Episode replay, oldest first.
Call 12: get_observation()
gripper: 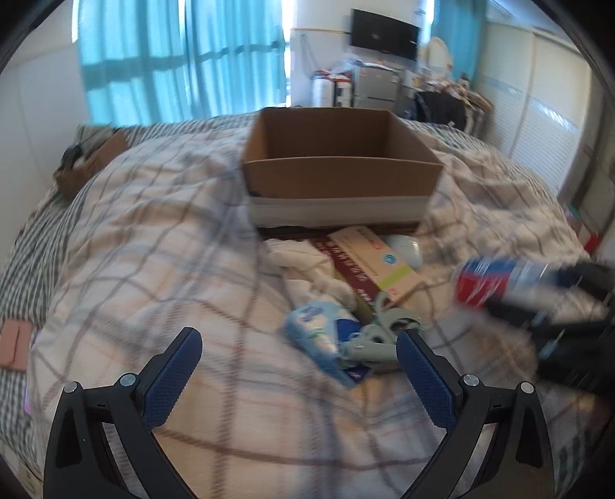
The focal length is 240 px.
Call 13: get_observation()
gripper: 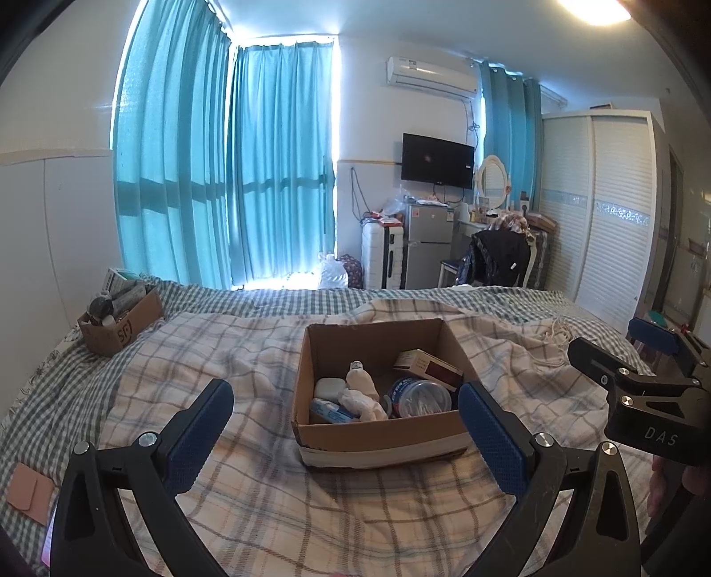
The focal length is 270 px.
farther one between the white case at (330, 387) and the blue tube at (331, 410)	white case
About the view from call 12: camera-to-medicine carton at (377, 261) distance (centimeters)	23.5
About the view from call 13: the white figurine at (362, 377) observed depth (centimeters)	34.6
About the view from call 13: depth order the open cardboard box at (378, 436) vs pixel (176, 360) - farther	pixel (176, 360)
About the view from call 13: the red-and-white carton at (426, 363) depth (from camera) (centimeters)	33.5
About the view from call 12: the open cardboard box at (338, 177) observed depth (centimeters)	21.5
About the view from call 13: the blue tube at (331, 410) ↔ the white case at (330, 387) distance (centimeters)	7.9
